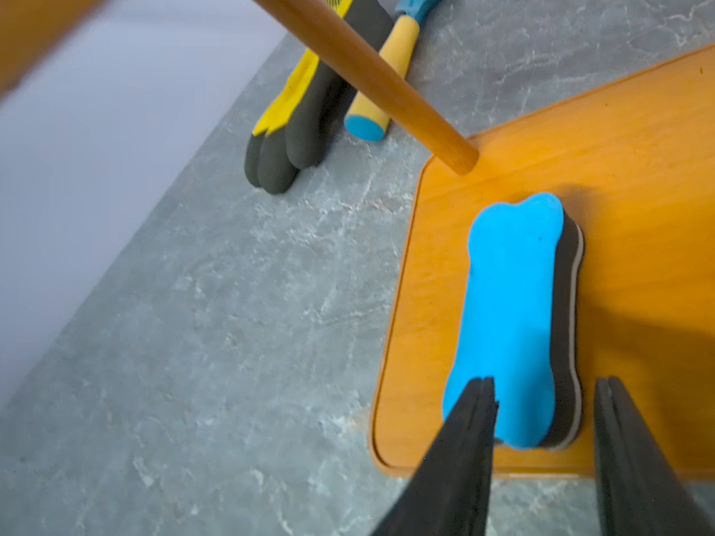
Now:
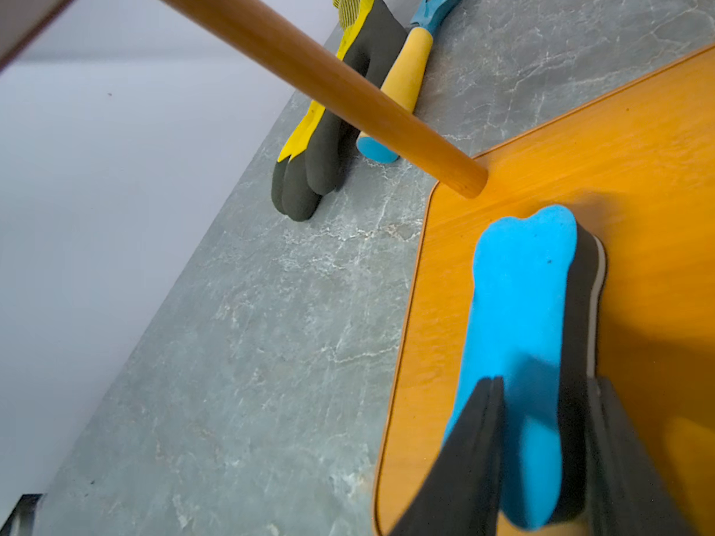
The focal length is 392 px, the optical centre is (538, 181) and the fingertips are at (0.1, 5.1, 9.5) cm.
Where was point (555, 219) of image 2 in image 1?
[544, 204]
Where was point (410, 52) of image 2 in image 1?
[398, 38]
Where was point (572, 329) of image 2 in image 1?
[559, 295]
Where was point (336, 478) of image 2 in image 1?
[325, 422]
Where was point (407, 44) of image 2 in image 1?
[395, 30]
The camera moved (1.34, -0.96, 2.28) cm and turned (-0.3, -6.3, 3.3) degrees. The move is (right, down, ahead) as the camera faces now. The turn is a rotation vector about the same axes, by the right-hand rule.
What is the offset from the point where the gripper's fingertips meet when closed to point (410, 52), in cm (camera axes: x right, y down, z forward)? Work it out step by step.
Match in image 1: (398, 38)
Lens distortion: small
Corrected for the turn = (398, 38) rotated by (0.3, 6.3, -3.3) degrees = (437, 47)
Parallax in x = 437 - 410 = 27 px
Pixels from centre = 437 - 538 = -101 px
Depth = (focal length * move right - pixels from centre * move ahead) / parallax = (392 * 1.34 - (-101) * 2.28) / 27 = (525.28 - (-230.28)) / 27 = 755.56 / 27 = 28.0 cm
Right of the camera ≈ -9.2 cm
Down from the camera ≈ -8.6 cm
From the fingertips = (right, down, depth) - fingertips = (-9.2, -8.6, 28.0) - (0.1, 5.1, 9.5) = (-9.3, -13.7, 18.5) cm
Between the fingers? no
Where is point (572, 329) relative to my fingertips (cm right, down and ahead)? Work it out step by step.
Match in image 1: (559, 295)
Lens distortion: small
Corrected for the turn = (559, 295) rotated by (0.3, 6.3, -3.3) degrees = (609, 292)
Parallax in x = 609 - 572 = 37 px
Pixels from centre = 609 - 538 = 71 px
Depth = (focal length * move right - pixels from centre * move ahead) / parallax = (392 * 1.34 - 71 * 2.28) / 37 = (525.28 - 161.88) / 37 = 363.4 / 37 = 9.8 cm
Right of the camera ≈ 0.9 cm
Down from the camera ≈ 3.5 cm
From the fingertips = (right, down, depth) - fingertips = (0.9, 3.5, 9.8) - (0.1, 5.1, 9.5) = (0.8, -1.6, 0.3) cm
Between the fingers? maybe
